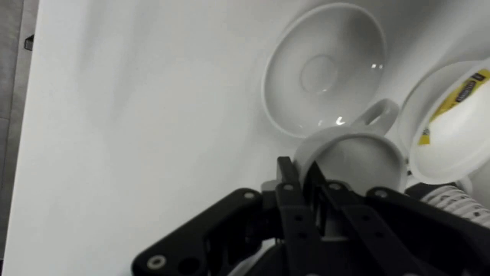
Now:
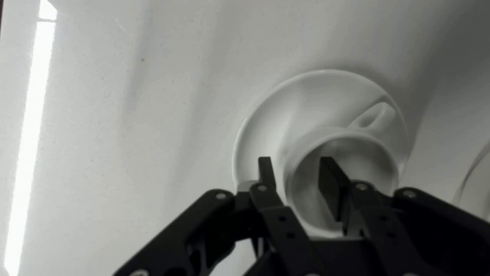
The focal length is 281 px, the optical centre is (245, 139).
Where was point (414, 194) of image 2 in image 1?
on the gripper
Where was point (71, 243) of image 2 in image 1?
[109, 144]
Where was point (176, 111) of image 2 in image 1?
[214, 29]
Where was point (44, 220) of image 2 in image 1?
[86, 123]
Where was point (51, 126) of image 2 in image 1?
[99, 34]
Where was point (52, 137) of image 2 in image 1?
[100, 45]
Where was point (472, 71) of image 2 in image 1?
[426, 16]
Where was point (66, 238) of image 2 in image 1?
[105, 139]
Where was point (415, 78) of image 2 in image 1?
[390, 17]
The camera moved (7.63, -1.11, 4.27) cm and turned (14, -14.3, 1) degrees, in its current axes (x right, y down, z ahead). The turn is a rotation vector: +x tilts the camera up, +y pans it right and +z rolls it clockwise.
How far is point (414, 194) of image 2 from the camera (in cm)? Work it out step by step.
Same point in image 1: it moves with the camera, so can't triangulate
Estimated depth ≈ 11.7 cm
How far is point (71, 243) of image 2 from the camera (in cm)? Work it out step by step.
Same point in image 1: (109, 144)
Lens distortion: small
With the camera's turn undone = (109, 144) rotated by (-14, 14.3, -1) degrees = (186, 213)
Disparity in x = 186 - 71 = 115 px
Pixels from centre = 186 - 245 = -59 px
Depth = (focal length * move right - pixels from centre * move ahead) / disparity = (281 * 7.63 - (-59) * 4.27) / 115 = (2144.03 - (-251.93)) / 115 = 2395.96 / 115 = 20.8 cm
